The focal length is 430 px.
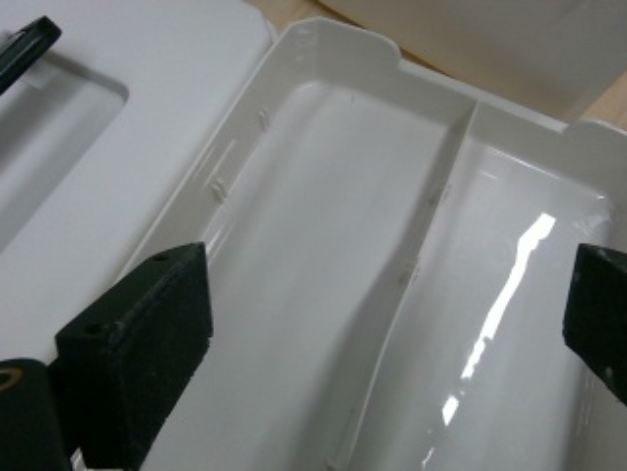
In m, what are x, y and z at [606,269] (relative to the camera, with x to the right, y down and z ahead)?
(0.059, 0.007, 0.081)

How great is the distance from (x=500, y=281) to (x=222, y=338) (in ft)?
0.363

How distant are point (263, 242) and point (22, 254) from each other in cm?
7.7

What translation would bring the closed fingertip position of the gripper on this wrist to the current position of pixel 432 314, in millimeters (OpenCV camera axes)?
(26, 23, 49)

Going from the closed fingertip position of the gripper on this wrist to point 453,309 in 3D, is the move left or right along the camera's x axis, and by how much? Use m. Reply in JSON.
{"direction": "right", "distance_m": 0.035}

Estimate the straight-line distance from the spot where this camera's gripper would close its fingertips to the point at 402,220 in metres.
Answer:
0.067

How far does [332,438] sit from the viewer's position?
0.146 m

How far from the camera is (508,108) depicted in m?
0.170

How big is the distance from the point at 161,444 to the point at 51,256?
0.070m

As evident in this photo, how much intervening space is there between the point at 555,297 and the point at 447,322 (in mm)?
47

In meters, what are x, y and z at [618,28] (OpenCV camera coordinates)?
(0.105, -0.071, 0.136)

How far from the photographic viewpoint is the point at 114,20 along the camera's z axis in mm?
176

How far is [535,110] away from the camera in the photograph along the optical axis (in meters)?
0.183

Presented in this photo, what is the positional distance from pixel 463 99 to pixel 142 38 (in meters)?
0.132

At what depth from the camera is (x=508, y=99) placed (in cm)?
18.7

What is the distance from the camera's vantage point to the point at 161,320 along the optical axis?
0.076 meters

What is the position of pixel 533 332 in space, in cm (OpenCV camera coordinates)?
(8.6, 3.8, 15.9)

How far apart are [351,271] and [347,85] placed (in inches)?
3.45

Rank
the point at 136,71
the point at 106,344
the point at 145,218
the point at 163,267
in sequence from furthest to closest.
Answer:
the point at 136,71, the point at 145,218, the point at 163,267, the point at 106,344

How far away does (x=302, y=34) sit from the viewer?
176mm

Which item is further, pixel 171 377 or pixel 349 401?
pixel 349 401

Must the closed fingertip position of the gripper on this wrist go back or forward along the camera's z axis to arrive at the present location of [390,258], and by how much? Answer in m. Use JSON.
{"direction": "forward", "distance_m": 0.057}

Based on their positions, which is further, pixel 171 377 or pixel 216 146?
pixel 216 146

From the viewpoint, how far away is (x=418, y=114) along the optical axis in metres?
0.190

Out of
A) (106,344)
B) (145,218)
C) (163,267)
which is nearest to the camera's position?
(106,344)

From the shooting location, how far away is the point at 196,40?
17.3cm

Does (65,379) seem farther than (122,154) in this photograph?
No
